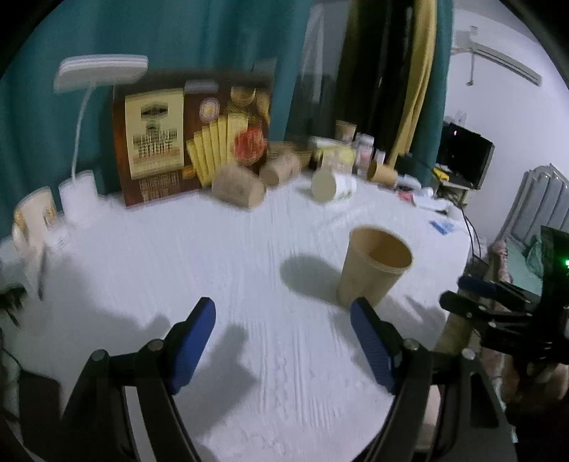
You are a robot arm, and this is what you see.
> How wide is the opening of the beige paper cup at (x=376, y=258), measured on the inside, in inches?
2.6 inches
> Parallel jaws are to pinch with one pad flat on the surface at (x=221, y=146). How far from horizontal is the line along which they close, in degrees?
0°
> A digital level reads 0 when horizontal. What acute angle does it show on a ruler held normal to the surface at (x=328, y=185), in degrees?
4°
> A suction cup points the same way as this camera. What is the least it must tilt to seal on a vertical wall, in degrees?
35°
